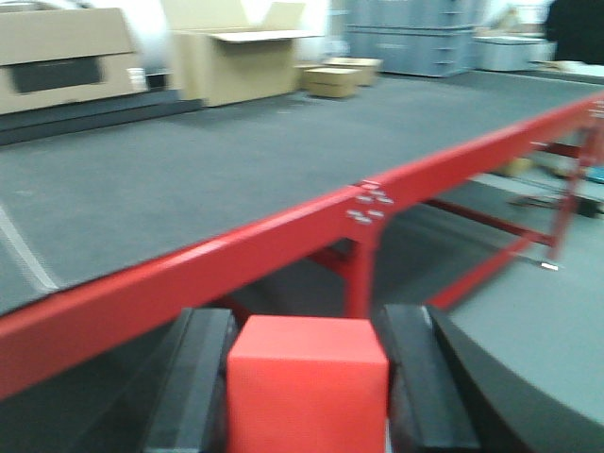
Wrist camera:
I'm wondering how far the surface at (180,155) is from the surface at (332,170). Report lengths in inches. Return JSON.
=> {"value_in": 14.4}
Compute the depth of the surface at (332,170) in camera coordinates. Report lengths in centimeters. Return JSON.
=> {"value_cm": 102.6}
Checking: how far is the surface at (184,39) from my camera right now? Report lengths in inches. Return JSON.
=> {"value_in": 62.8}
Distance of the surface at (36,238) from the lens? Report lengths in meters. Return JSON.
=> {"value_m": 0.748}
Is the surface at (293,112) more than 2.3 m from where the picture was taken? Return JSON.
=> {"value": false}
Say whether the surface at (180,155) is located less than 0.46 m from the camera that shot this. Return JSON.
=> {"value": false}
